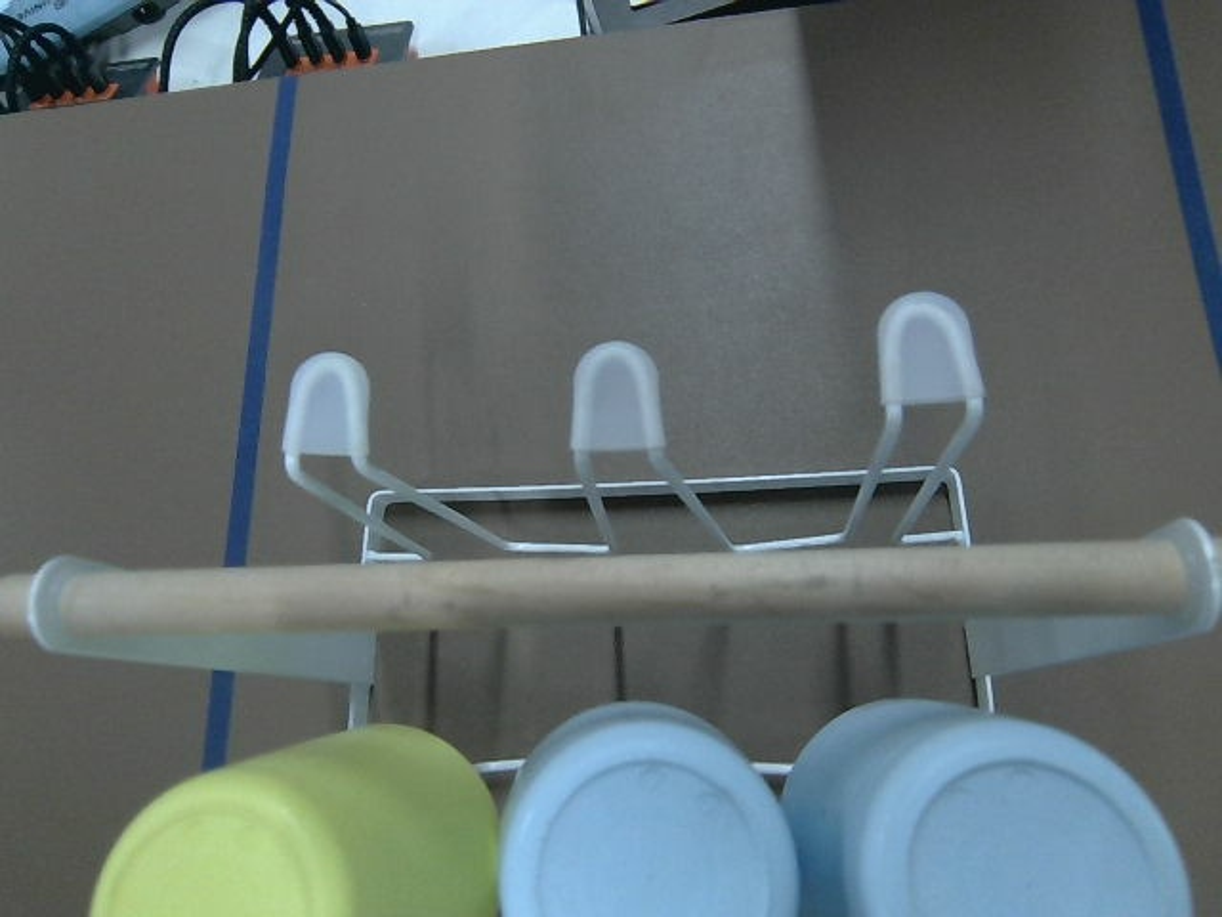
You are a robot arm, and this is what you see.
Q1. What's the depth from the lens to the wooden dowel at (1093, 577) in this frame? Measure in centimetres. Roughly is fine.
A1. Approximately 15 cm

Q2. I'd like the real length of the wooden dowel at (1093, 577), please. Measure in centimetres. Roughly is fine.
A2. Approximately 21 cm

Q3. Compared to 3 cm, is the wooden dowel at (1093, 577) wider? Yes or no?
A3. No

